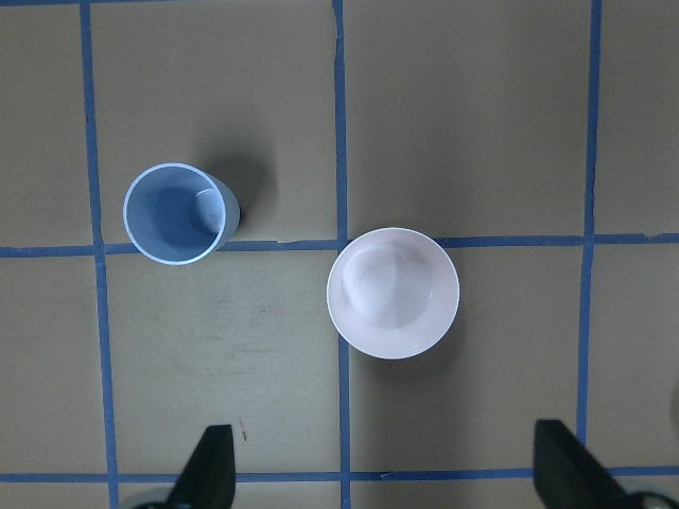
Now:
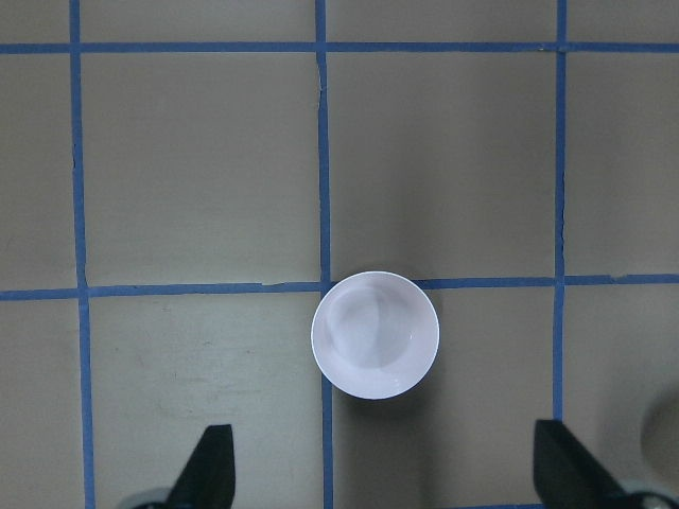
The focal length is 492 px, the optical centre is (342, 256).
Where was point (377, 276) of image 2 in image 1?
[395, 233]
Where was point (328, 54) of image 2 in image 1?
[345, 0]
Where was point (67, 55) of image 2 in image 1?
[76, 6]
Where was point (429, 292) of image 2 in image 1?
[449, 250]
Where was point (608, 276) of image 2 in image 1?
[641, 234]
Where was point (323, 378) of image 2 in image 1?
[339, 337]
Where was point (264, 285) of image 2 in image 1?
[280, 243]
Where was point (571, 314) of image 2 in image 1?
[600, 274]
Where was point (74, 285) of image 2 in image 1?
[90, 242]
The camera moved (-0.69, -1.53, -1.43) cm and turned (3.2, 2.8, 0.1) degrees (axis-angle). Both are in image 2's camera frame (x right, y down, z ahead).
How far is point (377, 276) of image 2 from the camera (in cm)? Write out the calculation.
Same point in image 1: (395, 233)
Lens distortion: small
Corrected for the turn = (395, 233) rotated by (-3.2, -2.8, -0.1) degrees = (371, 260)
Parallax in y = 260 − 276 = -16 px
Pixels from centre = 260 − 256 = 4 px
Depth = (focal length × move down − pixels from centre × move ahead) ÷ parallax = (492 × (-1.53) − 4 × (-1.43)) ÷ (-16) = (-752.76 − (-5.72)) ÷ (-16) = -747.04 ÷ (-16) = 46.7 cm
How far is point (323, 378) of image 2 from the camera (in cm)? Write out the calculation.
Same point in image 1: (339, 337)
Lens distortion: small
Corrected for the turn = (339, 337) rotated by (-3.2, -2.8, -0.1) degrees = (315, 366)
Parallax in y = 366 − 378 = -12 px
Pixels from centre = 366 − 256 = 110 px
Depth = (focal length × move down − pixels from centre × move ahead) ÷ parallax = (492 × (-1.53) − 110 × (-1.43)) ÷ (-12) = (-752.76 − (-157.3)) ÷ (-12) = -595.46 ÷ (-12) = 49.6 cm
